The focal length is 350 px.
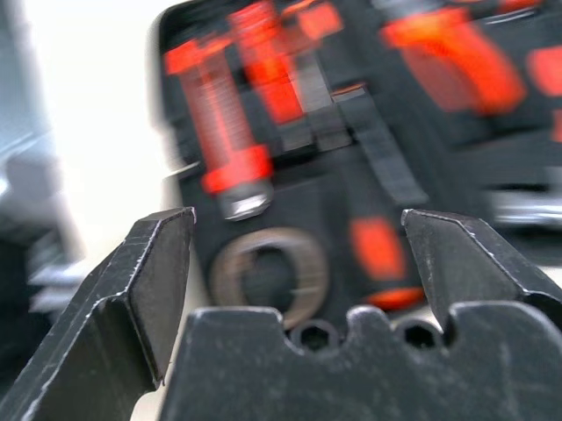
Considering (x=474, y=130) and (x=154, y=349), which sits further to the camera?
(x=474, y=130)

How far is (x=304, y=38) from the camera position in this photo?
235mm

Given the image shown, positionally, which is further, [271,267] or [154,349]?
[271,267]

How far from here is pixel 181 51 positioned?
9.30 inches

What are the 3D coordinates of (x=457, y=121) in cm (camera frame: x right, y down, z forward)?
(10.3, -5.0, 19.7)

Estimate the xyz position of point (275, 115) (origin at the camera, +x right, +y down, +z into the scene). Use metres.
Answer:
(-0.001, -0.056, 0.211)

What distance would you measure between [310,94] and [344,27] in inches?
2.34

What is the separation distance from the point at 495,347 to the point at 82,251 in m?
0.215

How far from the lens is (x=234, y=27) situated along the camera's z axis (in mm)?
241

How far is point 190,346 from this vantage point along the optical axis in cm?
4.9

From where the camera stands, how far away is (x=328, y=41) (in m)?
0.232

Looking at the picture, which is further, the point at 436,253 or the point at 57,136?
the point at 57,136

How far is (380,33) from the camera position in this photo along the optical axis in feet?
0.746

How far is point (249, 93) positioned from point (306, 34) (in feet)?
0.200

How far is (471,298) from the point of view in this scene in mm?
70

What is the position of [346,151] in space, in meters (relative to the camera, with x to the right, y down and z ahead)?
(0.040, -0.033, 0.199)

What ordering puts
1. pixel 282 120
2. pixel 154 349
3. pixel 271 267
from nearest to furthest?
pixel 154 349 → pixel 271 267 → pixel 282 120

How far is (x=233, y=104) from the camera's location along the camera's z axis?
21.7cm

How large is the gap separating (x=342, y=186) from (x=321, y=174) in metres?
0.014

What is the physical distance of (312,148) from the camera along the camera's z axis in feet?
0.667

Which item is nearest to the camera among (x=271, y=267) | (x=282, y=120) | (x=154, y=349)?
(x=154, y=349)

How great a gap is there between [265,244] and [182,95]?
0.116m

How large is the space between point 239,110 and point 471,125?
13.5 centimetres
